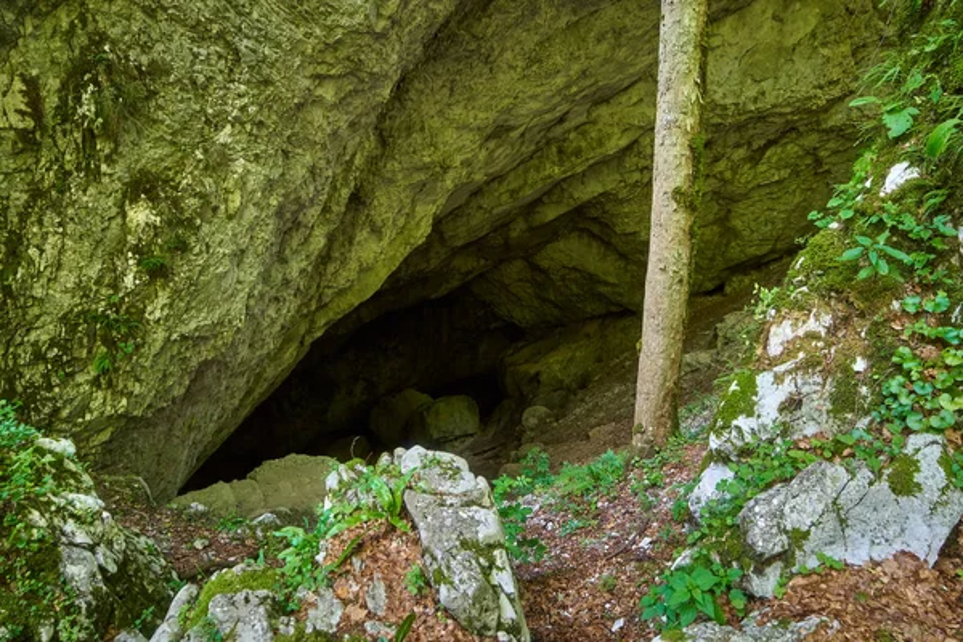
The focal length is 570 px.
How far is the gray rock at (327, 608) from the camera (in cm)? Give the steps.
Edges: (328, 588), (328, 633)
Physical size ≈ 21.0 cm
Apparent size = 633 − 588 = 45 px
Depth = focal length × physical size ÷ apparent size = 570 × 21.0 ÷ 45 = 266.0 cm
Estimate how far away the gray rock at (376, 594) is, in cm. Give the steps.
Edges: (376, 573), (376, 615)
Physical size ≈ 19.8 cm
Apparent size = 615 − 573 = 42 px
Depth = focal length × physical size ÷ apparent size = 570 × 19.8 ÷ 42 = 268.7 cm
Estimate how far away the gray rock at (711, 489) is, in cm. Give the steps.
Edges: (730, 469), (689, 510)
Physical size ≈ 32.1 cm
Apparent size = √((730 − 689)² + (510 − 469)²) = 58 px
Depth = focal length × physical size ÷ apparent size = 570 × 32.1 ÷ 58 = 315.5 cm
